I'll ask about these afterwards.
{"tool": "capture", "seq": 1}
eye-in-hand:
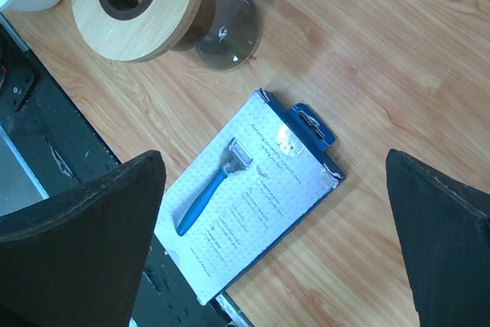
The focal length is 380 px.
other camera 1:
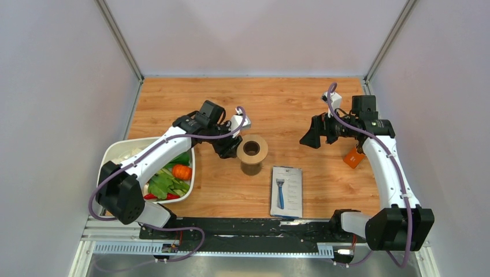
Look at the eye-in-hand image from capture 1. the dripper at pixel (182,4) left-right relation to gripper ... left
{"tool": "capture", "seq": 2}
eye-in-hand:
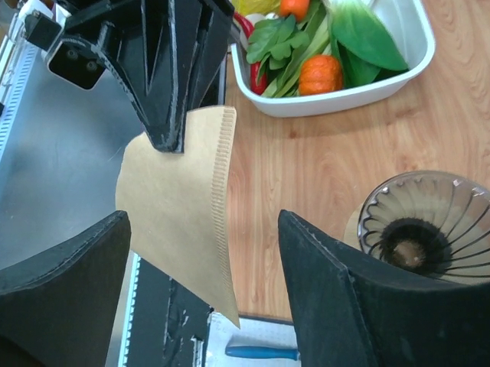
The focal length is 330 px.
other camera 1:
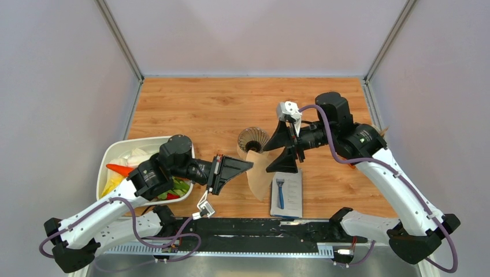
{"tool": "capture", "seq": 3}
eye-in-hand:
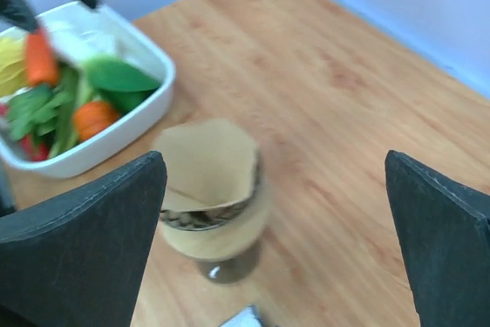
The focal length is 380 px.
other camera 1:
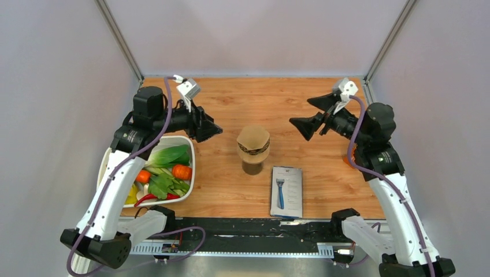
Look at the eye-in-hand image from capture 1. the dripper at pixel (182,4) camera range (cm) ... 25
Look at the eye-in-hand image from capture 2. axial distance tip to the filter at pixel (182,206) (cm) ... 1
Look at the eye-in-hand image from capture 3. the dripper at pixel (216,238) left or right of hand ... left
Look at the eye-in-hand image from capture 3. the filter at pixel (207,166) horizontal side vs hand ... left
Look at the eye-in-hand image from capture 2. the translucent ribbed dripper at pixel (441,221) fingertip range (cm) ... 26
